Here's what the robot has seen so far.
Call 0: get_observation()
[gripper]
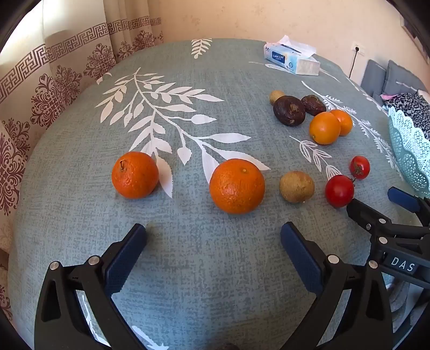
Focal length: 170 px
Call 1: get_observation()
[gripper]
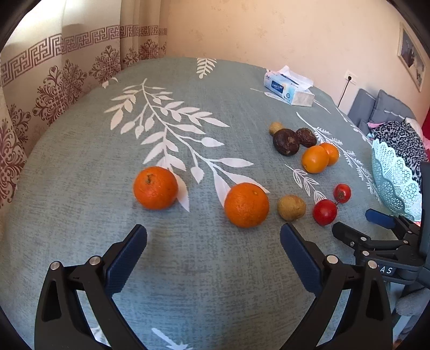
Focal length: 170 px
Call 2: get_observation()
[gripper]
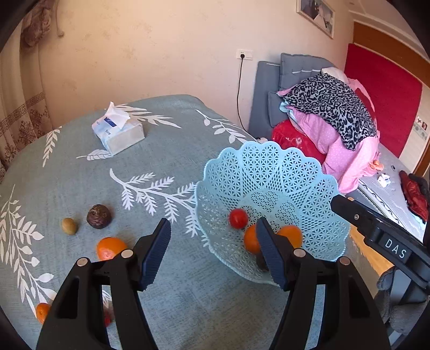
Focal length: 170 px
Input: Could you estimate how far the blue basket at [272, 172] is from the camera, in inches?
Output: about 10.6in
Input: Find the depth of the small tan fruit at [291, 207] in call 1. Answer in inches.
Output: about 5.5in
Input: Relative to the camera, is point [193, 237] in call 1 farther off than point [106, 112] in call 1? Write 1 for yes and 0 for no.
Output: 0
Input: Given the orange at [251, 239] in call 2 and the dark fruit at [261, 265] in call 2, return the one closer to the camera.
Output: the dark fruit
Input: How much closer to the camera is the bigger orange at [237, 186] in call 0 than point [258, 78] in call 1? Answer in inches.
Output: 12.9in
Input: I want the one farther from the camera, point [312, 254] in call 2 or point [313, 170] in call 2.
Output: point [313, 170] in call 2
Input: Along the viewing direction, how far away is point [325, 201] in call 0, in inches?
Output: about 4.8in
